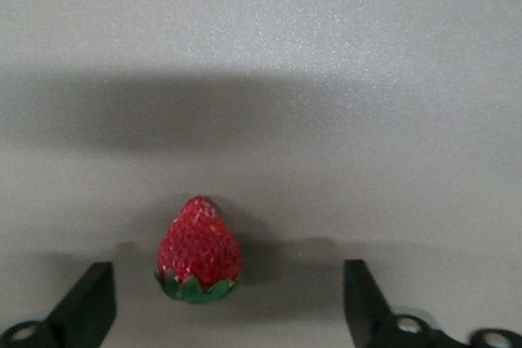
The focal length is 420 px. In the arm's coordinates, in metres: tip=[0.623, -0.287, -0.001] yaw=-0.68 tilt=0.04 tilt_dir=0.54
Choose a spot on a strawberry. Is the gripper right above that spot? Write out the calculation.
Strawberry: pixel (201, 256)
Spot straight below the gripper: (230, 276)
Gap right in the picture ≈ -0.009 m
Gap up in the picture ≈ 0.014 m
Picture right, in the arm's axes = (cos(yaw), sin(yaw)) = (cos(-0.68), sin(-0.68)) = (0.778, -0.629)
Picture up, in the arm's axes = (-sin(yaw), cos(yaw)) = (0.629, 0.778)
Move = gap right * picture right + gap up * picture up = -0.009 * (0.778, -0.629) + 0.014 * (0.629, 0.778) = (0.002, 0.017) m
Target = tip + move = (0.623, -0.287) + (0.002, 0.017) = (0.625, -0.270) m
Length of the move = sqrt(0.002^2 + 0.017^2) = 0.017 m
Lined up (within 0.02 m)? 0.017 < 0.02, so yes
